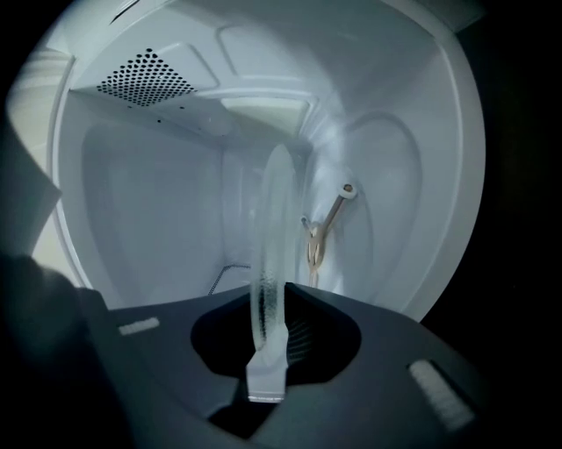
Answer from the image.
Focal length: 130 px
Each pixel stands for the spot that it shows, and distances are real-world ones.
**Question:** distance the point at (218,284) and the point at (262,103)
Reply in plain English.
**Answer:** Best guess: 33.8 centimetres.

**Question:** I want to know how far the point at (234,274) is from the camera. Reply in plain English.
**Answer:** 30.4 centimetres or so.

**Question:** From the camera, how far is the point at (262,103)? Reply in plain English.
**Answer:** Roughly 8.3 centimetres.

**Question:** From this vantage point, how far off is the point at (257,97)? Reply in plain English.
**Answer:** Maybe 7.5 centimetres.

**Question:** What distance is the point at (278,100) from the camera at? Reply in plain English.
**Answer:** Close to 7.8 centimetres.

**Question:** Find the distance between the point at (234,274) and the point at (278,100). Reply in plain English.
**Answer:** Somewhere around 33.8 centimetres.

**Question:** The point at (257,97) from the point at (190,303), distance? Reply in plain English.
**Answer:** 14.1 centimetres or so.

